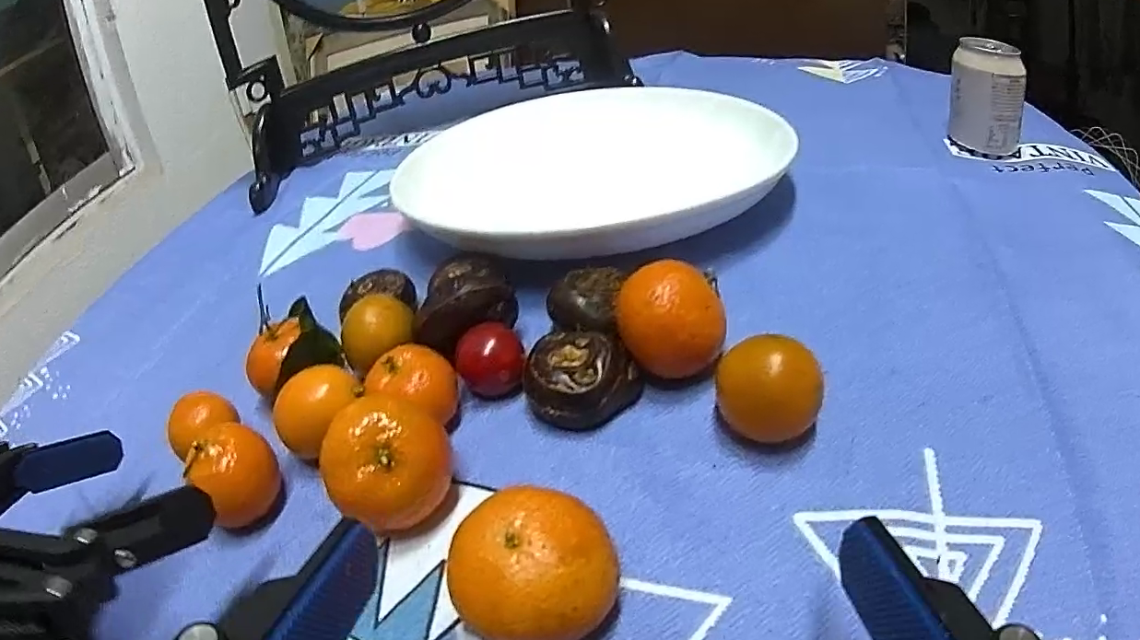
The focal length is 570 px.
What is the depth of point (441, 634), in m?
0.150
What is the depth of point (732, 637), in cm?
14.1
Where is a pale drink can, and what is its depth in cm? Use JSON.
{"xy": [987, 75], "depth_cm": 31.4}
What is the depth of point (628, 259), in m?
0.285
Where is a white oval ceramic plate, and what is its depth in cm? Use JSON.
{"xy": [578, 175], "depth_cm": 36.5}
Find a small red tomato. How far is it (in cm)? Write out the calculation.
Location: (491, 354)
Opposite edges: (489, 322), (489, 397)
Span in the image = 397 - 322 = 75 px
True span: about 2.9 cm
Depth = focal length * true span / span in the image = 570 * 2.9 / 75 = 22.0 cm
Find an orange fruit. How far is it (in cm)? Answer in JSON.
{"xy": [532, 562], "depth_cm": 13.0}
